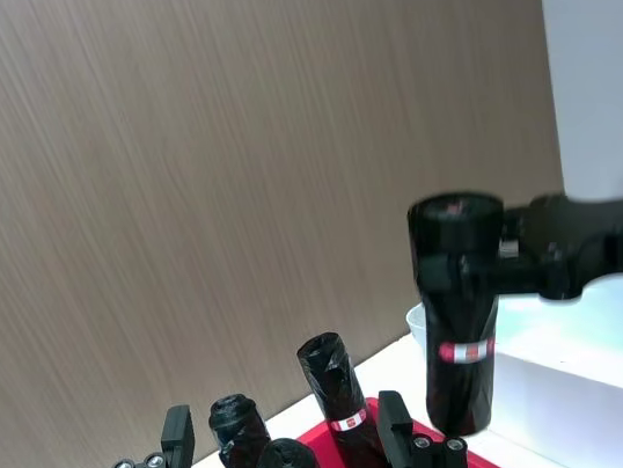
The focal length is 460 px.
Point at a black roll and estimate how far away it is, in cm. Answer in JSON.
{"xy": [324, 357], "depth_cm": 39.8}
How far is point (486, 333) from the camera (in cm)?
25.8
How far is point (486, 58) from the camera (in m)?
0.70
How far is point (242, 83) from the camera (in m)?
0.54
